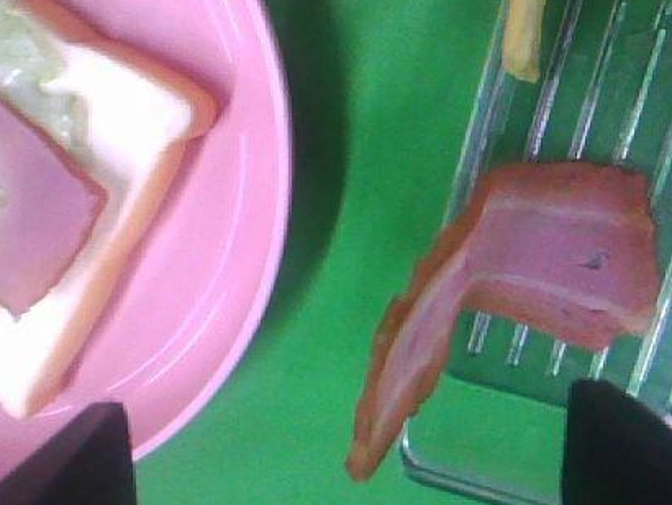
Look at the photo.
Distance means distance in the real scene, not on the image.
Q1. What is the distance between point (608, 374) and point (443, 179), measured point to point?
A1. approx. 7.2cm

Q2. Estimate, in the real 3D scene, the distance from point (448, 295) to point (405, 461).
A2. approx. 9.6cm

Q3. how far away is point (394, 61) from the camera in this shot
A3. approx. 22.4cm

